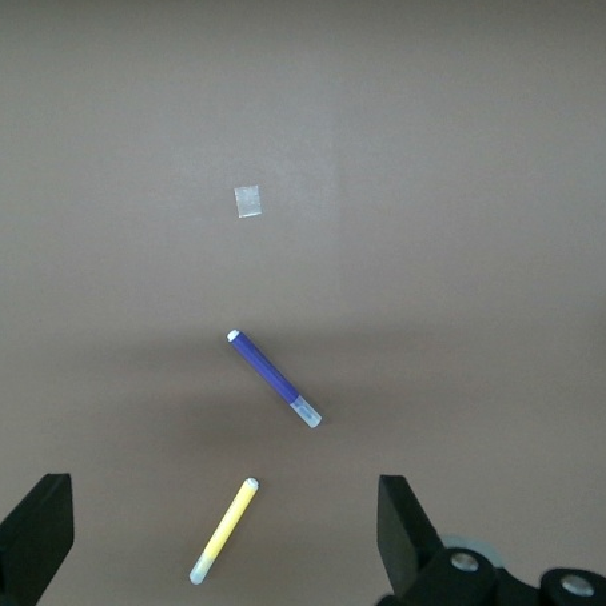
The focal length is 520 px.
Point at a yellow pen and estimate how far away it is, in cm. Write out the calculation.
Location: (224, 529)
Opposite edges: (192, 583), (254, 480)
Apparent span = sqrt((254 - 192)^2 + (583 - 480)^2) = 120 px
Actual span: about 13.4 cm
Distance from the camera = focal length * actual span / apparent span = 520 * 13.4 / 120 = 58.1 cm
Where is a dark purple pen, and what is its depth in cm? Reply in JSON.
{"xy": [274, 379], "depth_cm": 53.6}
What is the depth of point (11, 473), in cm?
56.5
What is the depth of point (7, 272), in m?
0.542
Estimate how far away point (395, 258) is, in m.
0.531
